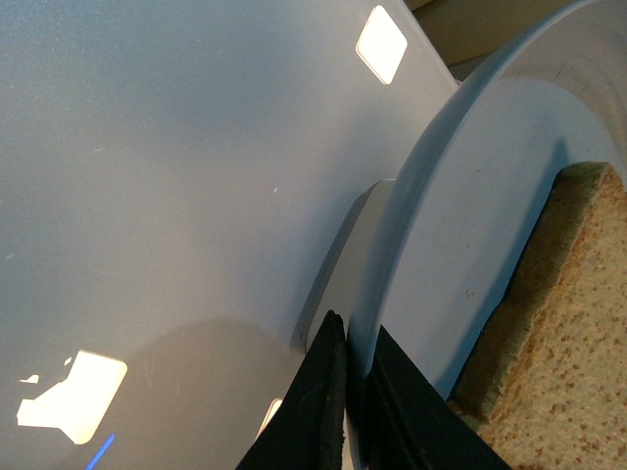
please estimate depth for the plate located at (470, 246)
Answer in inches. Answer: It's about 5.1 inches away.
Which one is less deep in the scene, pixel (556, 63) or pixel (290, 167)? Answer: Pixel (556, 63) is nearer.
What is the depth value of pixel (103, 135) in inches? Answer: I'd estimate 11.8 inches.
From the camera's point of view, which is nearer: pixel (549, 393) or pixel (248, 148)? Answer: Pretty sure it's pixel (549, 393).
How far from the camera would you say pixel (189, 132) is in inches? Answer: That's 13.5 inches.
From the camera, how far is pixel (121, 444) in inches? Answer: About 12.6 inches from the camera.
Can you measure pixel (103, 135) to pixel (549, 393) in inches? Answer: Estimated: 12.8 inches.
